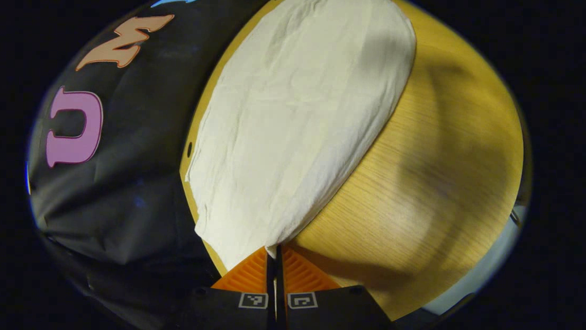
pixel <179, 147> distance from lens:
59.0 centimetres
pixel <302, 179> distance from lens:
13.3 centimetres
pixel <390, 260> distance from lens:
7.9 centimetres
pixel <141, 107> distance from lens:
38.1 centimetres
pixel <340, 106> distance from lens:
11.9 centimetres
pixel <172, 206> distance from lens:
58.0 centimetres
